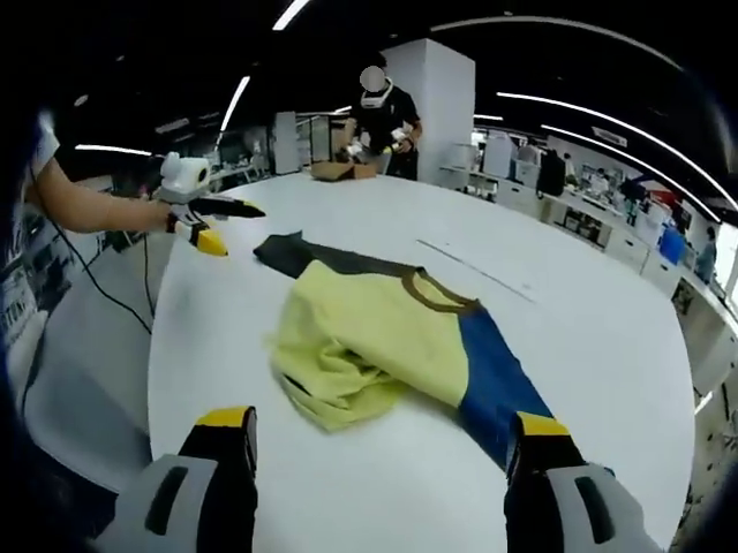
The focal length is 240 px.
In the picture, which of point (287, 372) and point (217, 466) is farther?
point (287, 372)

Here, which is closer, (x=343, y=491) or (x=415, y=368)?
(x=343, y=491)

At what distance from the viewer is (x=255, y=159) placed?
4.456m

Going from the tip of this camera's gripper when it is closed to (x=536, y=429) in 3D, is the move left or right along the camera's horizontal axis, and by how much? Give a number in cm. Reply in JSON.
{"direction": "right", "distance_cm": 5.3}

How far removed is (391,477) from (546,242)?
28.18 inches

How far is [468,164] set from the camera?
7.210ft

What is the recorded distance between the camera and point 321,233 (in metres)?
0.564

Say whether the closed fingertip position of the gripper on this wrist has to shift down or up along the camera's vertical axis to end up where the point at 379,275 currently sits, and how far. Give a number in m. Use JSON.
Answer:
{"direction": "up", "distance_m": 0.091}

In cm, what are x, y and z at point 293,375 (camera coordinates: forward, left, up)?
(21.7, 8.2, -7.4)

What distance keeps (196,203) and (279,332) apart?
0.858 feet

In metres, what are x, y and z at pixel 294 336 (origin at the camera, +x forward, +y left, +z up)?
(0.237, 0.085, -0.039)

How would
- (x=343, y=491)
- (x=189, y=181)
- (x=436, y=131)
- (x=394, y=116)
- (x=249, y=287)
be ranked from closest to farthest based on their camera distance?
(x=343, y=491) → (x=189, y=181) → (x=249, y=287) → (x=394, y=116) → (x=436, y=131)

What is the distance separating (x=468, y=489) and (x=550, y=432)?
11.7 centimetres

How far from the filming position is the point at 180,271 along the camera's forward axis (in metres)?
0.442

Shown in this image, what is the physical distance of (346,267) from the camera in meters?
0.419

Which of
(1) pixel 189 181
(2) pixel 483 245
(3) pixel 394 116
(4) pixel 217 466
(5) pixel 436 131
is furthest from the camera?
(5) pixel 436 131

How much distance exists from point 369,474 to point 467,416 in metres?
0.098

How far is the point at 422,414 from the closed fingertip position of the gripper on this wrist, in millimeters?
90

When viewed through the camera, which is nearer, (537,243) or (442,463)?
(442,463)

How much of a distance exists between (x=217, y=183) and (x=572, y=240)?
559.9 cm

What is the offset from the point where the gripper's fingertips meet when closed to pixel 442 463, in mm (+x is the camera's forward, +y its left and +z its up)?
(32, -40, -78)

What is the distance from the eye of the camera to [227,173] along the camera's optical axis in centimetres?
394.8

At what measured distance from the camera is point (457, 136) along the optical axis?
2.507 meters

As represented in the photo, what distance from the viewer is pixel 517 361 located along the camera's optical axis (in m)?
0.250

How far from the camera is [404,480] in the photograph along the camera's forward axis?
15.0 cm

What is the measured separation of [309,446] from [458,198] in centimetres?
98.0

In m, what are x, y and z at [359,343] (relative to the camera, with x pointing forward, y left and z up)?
(0.230, 0.018, -0.043)
